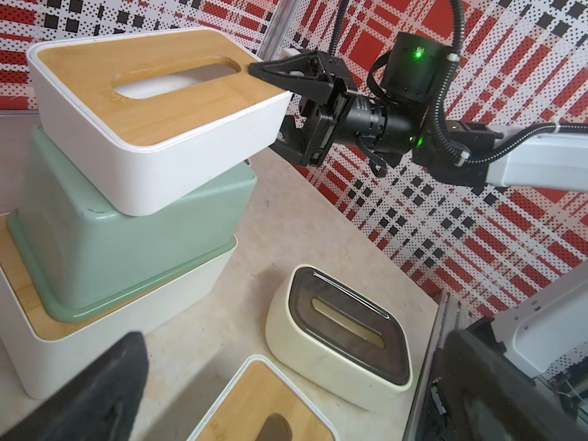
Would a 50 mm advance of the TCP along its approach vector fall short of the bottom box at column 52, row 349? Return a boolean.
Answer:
True
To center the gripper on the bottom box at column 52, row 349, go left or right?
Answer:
Left.
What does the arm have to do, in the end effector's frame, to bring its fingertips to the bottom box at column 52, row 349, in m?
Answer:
Left by 0.179 m / down by 0.122 m / forward by 0.085 m.
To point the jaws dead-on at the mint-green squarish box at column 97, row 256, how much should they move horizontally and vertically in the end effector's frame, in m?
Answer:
Left by 0.140 m / down by 0.058 m.
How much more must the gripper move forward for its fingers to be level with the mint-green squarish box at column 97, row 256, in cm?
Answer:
10.7 cm.
